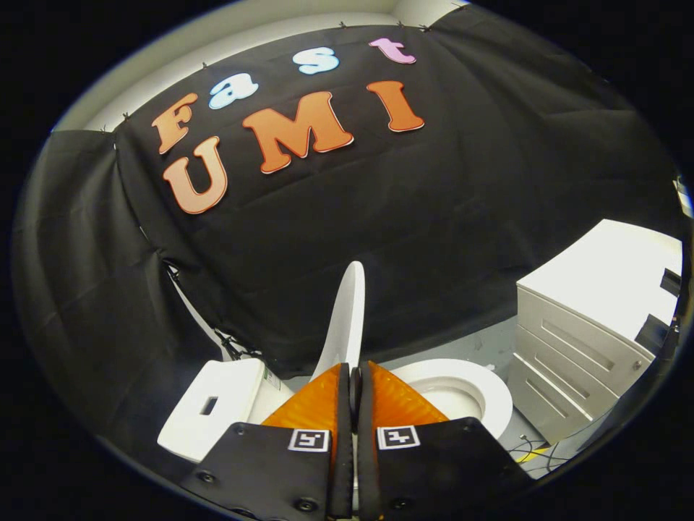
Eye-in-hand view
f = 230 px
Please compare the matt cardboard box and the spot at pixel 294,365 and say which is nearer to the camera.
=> no matt cardboard box visible
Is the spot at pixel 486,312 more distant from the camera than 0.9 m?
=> yep
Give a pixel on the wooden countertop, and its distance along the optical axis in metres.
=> no wooden countertop in this image
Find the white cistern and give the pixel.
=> 217,406
